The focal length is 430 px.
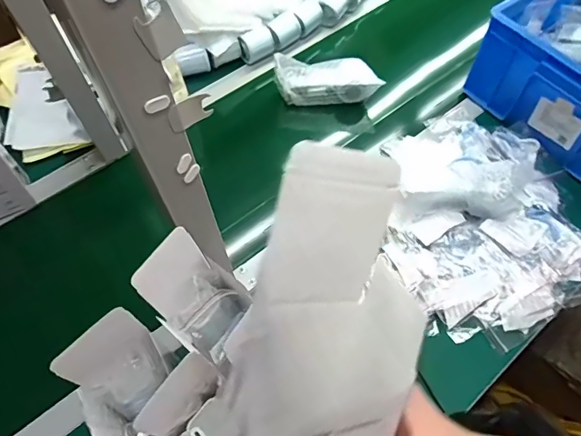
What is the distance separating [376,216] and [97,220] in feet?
2.835

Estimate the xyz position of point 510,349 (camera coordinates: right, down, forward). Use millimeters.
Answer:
(294, 176, 568)

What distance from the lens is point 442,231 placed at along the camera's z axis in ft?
2.057

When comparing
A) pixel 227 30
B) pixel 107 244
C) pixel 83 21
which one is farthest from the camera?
pixel 107 244

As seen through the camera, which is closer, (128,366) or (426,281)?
(128,366)

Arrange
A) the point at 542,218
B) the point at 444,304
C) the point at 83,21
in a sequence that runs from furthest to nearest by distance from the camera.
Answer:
the point at 542,218 → the point at 444,304 → the point at 83,21

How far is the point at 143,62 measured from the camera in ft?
0.832

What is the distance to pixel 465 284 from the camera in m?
0.585

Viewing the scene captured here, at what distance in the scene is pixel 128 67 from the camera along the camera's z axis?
24.9 cm

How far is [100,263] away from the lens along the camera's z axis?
965 mm

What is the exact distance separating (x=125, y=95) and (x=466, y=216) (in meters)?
0.535

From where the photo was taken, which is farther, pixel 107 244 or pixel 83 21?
pixel 107 244

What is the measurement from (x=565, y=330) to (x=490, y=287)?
0.532 m

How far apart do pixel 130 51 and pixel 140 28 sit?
0.57 inches

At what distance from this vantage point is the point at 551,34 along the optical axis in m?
0.793

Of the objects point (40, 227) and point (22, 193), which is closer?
point (22, 193)

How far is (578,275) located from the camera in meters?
0.608

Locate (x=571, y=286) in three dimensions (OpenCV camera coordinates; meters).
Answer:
(0.398, 0.097, 0.603)

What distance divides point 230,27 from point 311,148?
68.3cm

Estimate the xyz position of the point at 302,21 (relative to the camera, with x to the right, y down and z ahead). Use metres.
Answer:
(0.024, -0.388, 0.842)

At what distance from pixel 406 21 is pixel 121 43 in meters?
1.661

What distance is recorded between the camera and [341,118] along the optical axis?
2.727ft

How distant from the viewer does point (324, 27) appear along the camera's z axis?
89.7 centimetres
